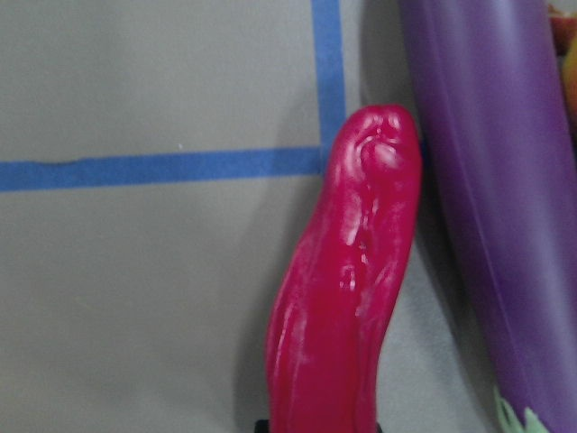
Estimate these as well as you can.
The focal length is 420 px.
**Question:** closest to cam between pixel 461,180 and pixel 162,212?
**Answer:** Pixel 461,180

**Question:** Along the viewing direction, how far away is pixel 490,21?
**Answer:** ~0.111m

**Question:** Quick one: depth of pixel 521,204?
**Answer:** ~0.118m

**Question:** Let me know the depth of pixel 132,142.
**Answer:** ~0.143m

**Question:** Estimate how far from the lens pixel 105,299 is.
**Answer:** ~0.148m

